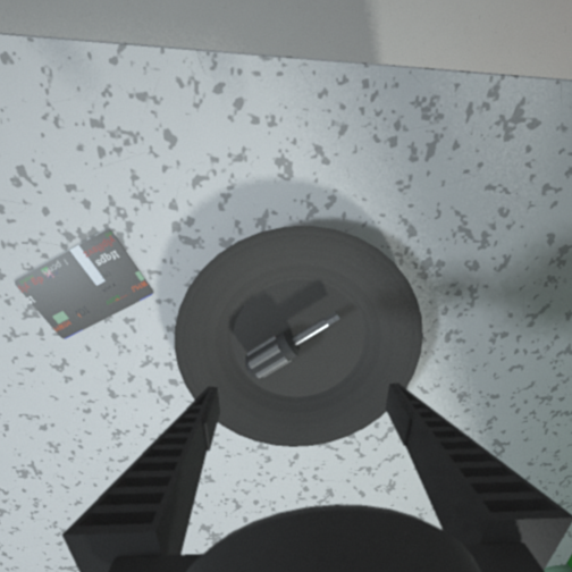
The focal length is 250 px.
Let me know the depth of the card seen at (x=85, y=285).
Estimated at 18.9 cm.

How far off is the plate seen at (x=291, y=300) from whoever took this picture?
It's roughly 19.3 cm from the lens.

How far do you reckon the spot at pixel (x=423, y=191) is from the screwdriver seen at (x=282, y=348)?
roughly 14.9 cm

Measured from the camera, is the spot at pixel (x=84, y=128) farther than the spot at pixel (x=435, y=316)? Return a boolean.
False

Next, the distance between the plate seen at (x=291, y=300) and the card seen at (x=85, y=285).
15.3 cm or so.

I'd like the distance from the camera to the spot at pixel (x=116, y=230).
About 17.9 cm from the camera.

